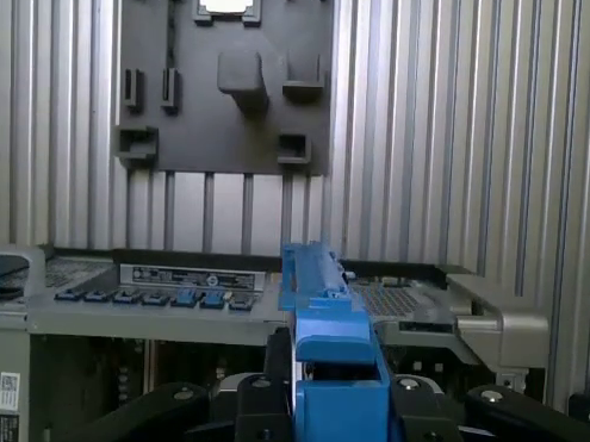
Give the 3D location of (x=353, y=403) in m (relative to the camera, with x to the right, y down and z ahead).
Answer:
(0.013, 0.042, 0.111)

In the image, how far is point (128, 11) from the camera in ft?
1.47

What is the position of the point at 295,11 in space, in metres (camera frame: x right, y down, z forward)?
(0.000, -0.204, 0.452)

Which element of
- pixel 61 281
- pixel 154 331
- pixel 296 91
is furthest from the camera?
pixel 296 91

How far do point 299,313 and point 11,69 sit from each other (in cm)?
46.0

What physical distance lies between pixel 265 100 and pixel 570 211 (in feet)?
1.06

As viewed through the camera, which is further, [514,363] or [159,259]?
[159,259]

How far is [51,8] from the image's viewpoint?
452 mm

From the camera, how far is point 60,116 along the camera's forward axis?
1.492 feet

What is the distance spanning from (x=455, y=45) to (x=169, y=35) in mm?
282

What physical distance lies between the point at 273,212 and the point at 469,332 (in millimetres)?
221

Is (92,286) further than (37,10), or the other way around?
(37,10)

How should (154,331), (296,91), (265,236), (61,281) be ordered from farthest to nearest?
(265,236)
(296,91)
(61,281)
(154,331)

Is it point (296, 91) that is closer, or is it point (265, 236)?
point (296, 91)

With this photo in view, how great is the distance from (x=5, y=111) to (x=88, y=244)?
156 millimetres

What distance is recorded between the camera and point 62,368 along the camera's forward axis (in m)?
0.36

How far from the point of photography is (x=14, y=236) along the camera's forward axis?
459 millimetres

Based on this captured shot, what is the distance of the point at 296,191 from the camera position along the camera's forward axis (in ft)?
1.53

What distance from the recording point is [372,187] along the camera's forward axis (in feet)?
1.54

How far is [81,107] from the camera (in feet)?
1.49

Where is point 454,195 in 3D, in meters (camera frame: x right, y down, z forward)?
(0.159, -0.025, 0.474)

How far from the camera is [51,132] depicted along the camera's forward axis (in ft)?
1.49

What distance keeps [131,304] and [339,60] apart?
0.30m
